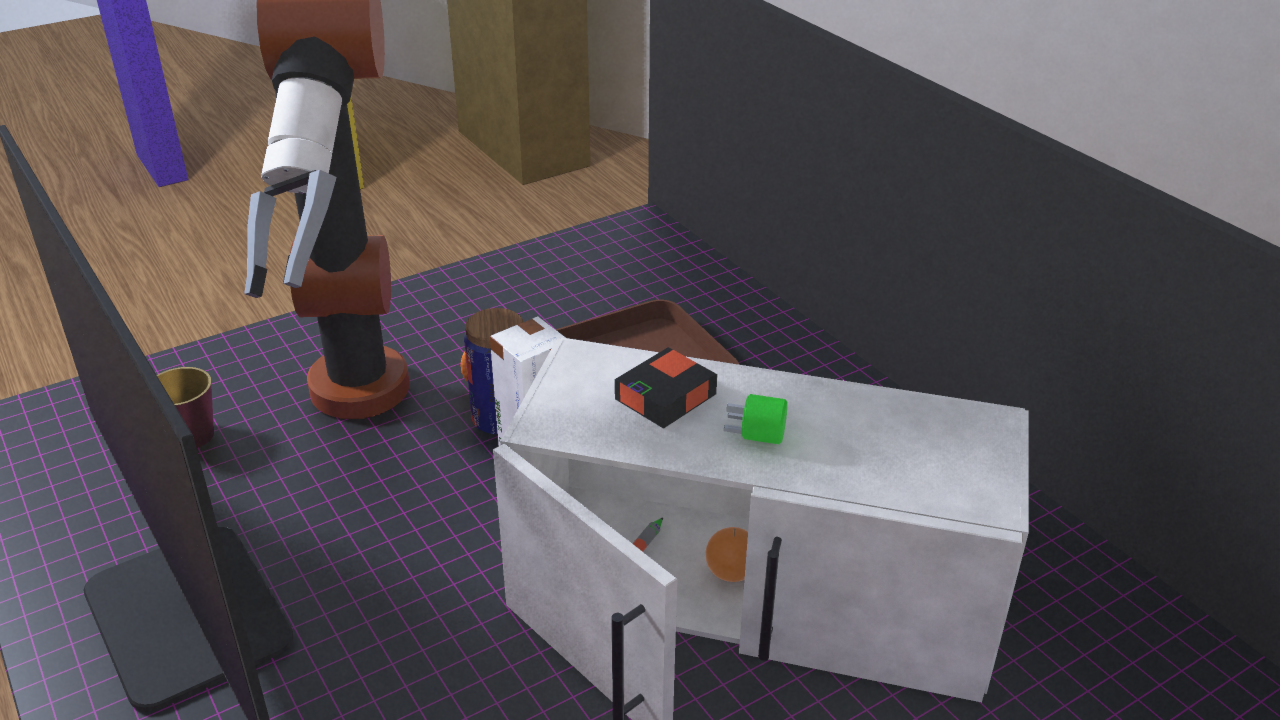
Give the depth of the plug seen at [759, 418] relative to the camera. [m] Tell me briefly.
1.18 m from the camera.
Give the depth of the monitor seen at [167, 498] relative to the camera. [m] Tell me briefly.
1.05 m from the camera.
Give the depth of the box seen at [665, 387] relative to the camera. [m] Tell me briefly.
1.23 m from the camera.
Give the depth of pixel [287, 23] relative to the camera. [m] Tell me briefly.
1.19 m from the camera.
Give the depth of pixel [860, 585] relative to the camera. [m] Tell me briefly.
1.17 m from the camera.
